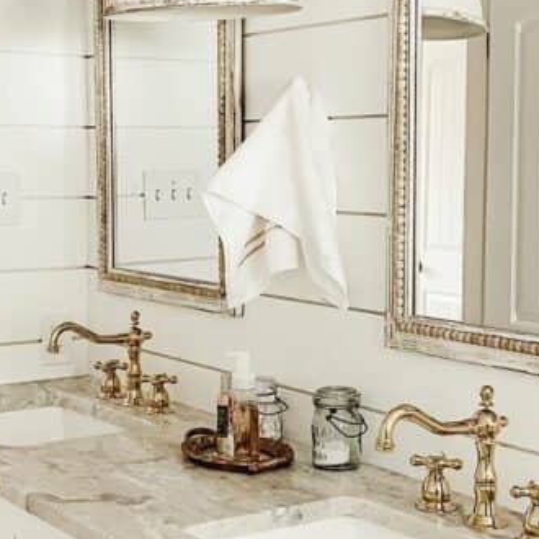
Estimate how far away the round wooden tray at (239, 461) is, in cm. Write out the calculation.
Edge pixels: (181, 445), (293, 463)
Real span ~ 19.9 cm
Span in pixels = sqrt((293 - 181)**2 + (463 - 445)**2) = 113 px
Focal length ~ 1330 px
Distance from the camera = focal length * real span / span in pixels = 1330 * 19.9 / 113 = 234.2 cm
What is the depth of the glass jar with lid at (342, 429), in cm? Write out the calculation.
Edge pixels: (339, 385), (339, 471)
Real span ~ 14.8 cm
Span in pixels = 471 - 385 = 86 px
Distance from the camera = focal length * real span / span in pixels = 1330 * 14.8 / 86 = 228.9 cm
